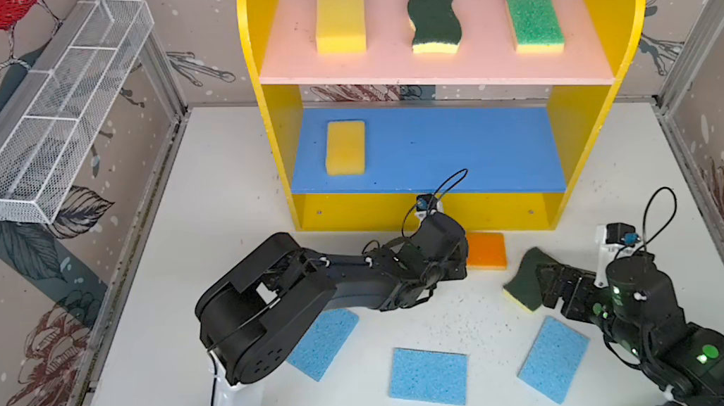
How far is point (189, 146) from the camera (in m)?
1.167
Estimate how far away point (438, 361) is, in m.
0.836
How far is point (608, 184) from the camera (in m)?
1.080
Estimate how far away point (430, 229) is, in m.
0.742
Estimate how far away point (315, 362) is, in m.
0.835
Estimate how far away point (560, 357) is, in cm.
84.1
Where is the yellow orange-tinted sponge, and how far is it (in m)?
(345, 139), 0.946 m
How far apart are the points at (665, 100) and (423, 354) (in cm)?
86.2
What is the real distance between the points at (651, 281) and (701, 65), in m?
0.767
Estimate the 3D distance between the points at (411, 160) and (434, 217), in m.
0.206
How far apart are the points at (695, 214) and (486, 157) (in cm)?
46.6
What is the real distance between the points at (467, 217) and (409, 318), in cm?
23.4
